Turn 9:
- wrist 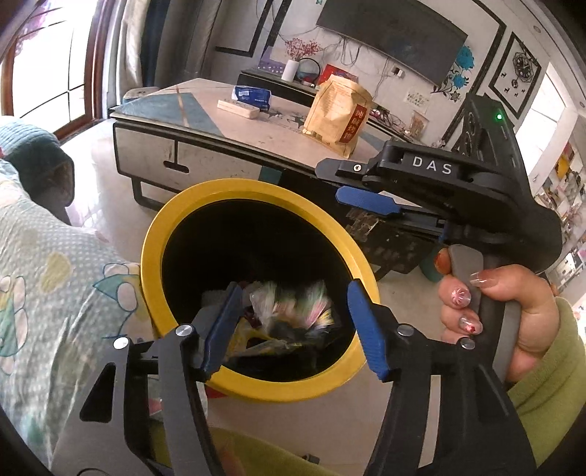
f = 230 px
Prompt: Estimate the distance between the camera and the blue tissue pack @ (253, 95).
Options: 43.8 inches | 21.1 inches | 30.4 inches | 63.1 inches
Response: 30.4 inches

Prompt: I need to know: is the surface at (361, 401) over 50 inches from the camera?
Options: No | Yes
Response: No

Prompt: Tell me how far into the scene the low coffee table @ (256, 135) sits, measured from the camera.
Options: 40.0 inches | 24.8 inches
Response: 24.8 inches

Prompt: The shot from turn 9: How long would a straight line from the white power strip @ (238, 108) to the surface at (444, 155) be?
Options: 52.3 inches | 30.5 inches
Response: 30.5 inches

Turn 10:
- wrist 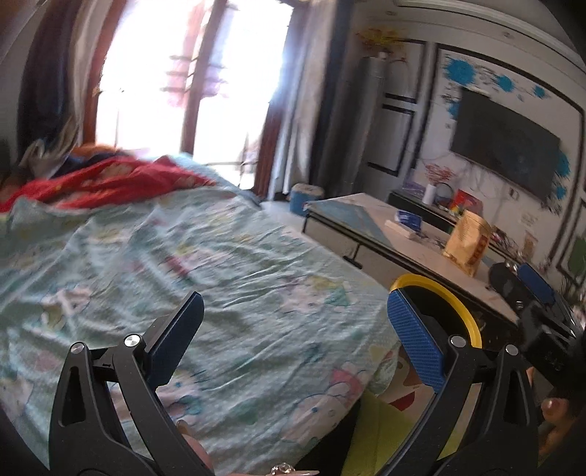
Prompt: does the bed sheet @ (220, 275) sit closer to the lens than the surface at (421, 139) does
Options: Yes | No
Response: Yes

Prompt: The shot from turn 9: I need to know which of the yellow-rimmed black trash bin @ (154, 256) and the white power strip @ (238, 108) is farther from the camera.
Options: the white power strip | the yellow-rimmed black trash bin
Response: the white power strip

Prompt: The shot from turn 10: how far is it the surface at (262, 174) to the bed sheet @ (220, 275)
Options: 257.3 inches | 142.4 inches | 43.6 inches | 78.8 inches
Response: 78.8 inches

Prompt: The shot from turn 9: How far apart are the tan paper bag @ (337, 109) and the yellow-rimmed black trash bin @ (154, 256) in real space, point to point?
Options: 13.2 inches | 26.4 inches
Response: 26.4 inches

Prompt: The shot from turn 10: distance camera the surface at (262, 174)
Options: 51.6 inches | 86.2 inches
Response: 86.2 inches

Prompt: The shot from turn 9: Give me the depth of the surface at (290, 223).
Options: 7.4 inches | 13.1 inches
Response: 13.1 inches

